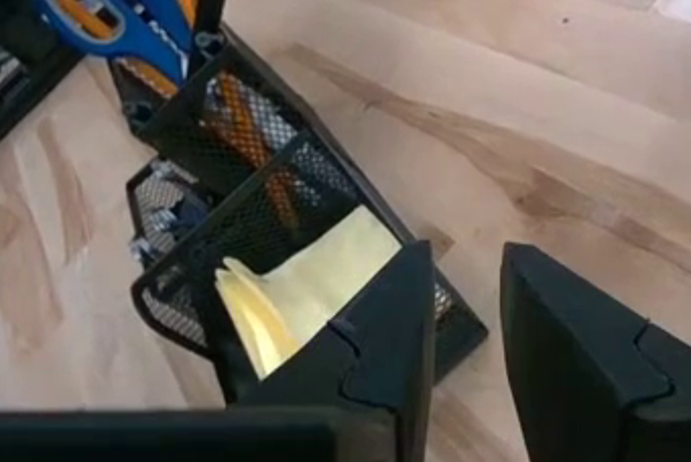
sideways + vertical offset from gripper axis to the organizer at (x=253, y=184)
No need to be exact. Left: 8 centimeters / down: 5 centimeters
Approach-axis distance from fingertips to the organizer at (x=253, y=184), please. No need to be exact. 16 centimeters
